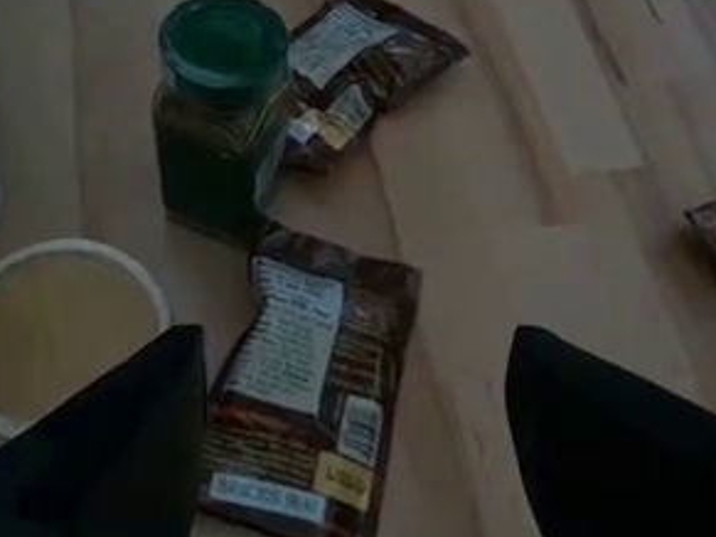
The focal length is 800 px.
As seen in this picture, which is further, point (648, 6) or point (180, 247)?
point (648, 6)

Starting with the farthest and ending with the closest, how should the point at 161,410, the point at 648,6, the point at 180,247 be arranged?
1. the point at 648,6
2. the point at 180,247
3. the point at 161,410

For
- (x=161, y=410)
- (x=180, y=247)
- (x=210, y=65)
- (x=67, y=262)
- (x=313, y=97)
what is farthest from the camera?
(x=313, y=97)

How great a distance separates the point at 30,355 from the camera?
8.18 inches

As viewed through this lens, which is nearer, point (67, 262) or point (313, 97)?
point (67, 262)

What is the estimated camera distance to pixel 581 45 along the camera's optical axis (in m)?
0.44

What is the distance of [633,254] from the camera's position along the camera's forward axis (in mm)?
383

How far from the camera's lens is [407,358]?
341mm

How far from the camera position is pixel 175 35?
0.868 feet

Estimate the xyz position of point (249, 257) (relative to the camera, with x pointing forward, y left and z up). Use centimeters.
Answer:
(33.6, 4.6, 0.5)

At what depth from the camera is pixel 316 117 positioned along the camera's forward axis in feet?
1.22

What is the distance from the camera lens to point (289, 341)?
1.046 feet

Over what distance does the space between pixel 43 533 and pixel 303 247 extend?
28.9 centimetres

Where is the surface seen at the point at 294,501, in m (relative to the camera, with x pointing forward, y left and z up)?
(0.293, 0.024, -0.083)

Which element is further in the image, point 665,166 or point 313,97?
point 665,166

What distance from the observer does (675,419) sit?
3.14 inches

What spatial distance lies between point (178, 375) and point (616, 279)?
31.8cm

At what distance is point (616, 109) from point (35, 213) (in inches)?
11.52

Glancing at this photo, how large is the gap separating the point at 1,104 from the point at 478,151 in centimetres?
23.2

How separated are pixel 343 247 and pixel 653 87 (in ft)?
0.66

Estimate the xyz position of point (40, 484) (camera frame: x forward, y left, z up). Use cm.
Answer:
(6.3, 2.5, -1.7)

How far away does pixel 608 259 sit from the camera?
380mm

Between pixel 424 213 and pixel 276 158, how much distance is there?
0.276 feet
